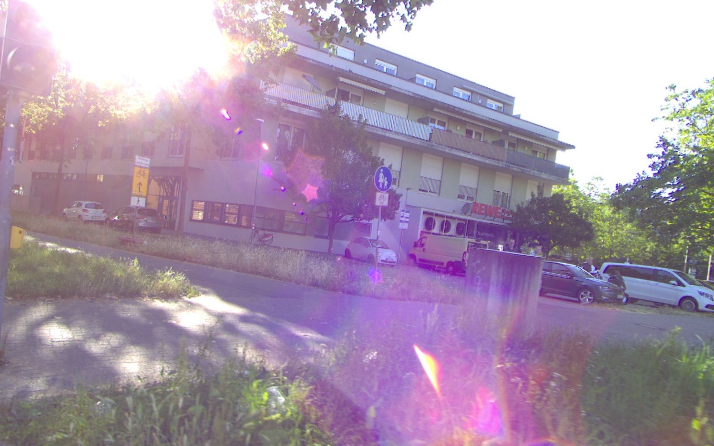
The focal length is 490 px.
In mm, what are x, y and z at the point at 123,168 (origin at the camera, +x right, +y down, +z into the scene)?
(-19357, -4329, 39755)

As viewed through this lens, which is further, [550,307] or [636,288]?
[636,288]

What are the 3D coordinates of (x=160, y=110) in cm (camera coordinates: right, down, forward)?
(-979, -538, 2406)

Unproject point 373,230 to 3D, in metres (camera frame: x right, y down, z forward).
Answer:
(1.10, 0.49, 34.16)

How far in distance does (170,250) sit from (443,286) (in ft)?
26.6

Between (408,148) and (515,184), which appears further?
(515,184)

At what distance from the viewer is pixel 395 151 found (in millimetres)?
35092

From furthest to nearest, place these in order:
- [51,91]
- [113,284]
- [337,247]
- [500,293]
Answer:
1. [337,247]
2. [113,284]
3. [500,293]
4. [51,91]

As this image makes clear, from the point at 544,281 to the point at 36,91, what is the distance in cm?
617

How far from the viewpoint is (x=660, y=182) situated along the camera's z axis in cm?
3082

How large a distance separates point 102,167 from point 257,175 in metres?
20.9

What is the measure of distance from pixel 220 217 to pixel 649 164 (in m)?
25.8

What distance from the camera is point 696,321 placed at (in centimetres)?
1842

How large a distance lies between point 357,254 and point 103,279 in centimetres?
2079

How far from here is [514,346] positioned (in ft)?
16.2

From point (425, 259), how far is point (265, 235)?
10.1 m

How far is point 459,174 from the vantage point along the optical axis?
125ft

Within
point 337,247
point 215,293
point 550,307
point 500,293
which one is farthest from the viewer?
point 337,247

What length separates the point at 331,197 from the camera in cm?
3090

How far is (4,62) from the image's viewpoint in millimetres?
3865

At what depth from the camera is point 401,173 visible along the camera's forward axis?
116ft

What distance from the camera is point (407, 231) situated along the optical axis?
35089 mm

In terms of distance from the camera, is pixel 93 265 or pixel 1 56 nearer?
pixel 1 56
